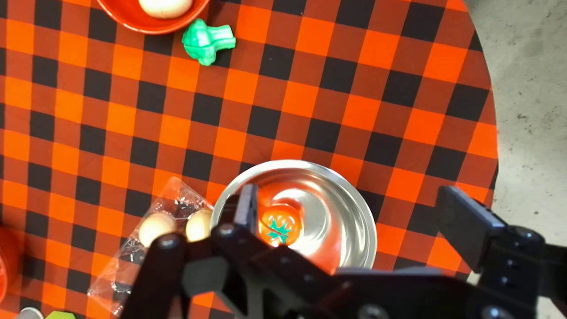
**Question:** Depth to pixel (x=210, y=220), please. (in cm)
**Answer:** Pixel (x=210, y=220) sits about 42.8 cm away.

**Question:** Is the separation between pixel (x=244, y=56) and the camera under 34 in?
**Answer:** yes

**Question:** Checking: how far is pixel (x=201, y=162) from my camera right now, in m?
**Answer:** I'd say 0.461 m.

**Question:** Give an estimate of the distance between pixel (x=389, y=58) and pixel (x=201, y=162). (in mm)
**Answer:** 285 mm or so.

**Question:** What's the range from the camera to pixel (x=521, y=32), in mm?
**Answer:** 1022 mm from the camera.

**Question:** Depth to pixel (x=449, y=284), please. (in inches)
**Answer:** Estimated at 3.6 in.

